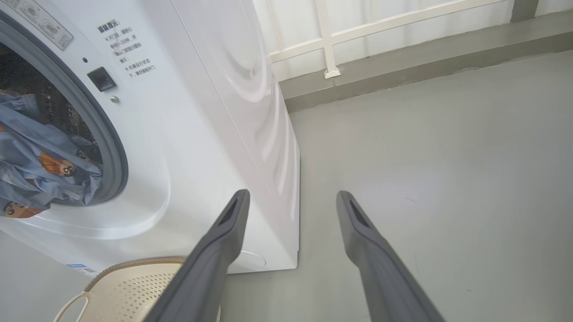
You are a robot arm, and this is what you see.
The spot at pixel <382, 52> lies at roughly 106.4 centimetres from the camera.
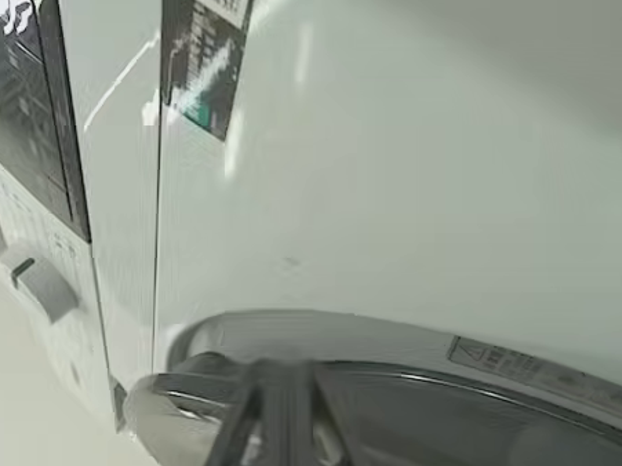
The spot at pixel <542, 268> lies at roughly 18.0 centimetres from the camera.
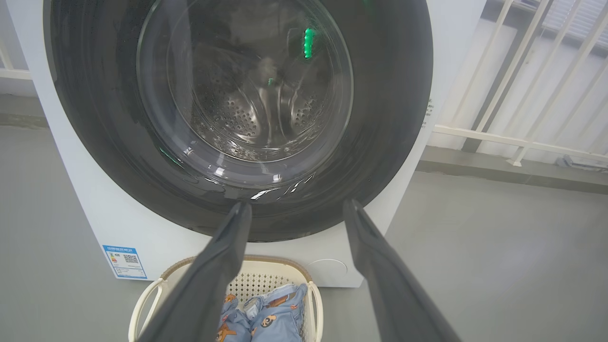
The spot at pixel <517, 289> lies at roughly 64.3 centimetres from the camera.
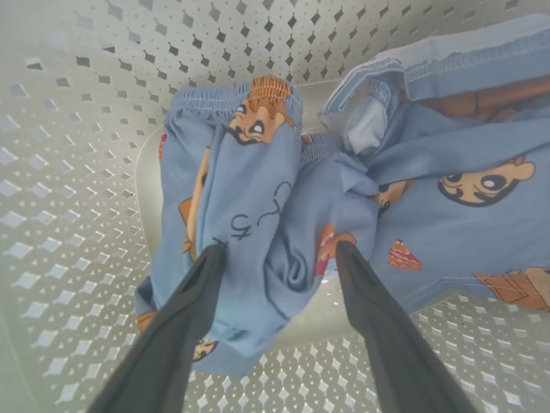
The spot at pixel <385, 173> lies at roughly 14.0 centimetres from the camera.
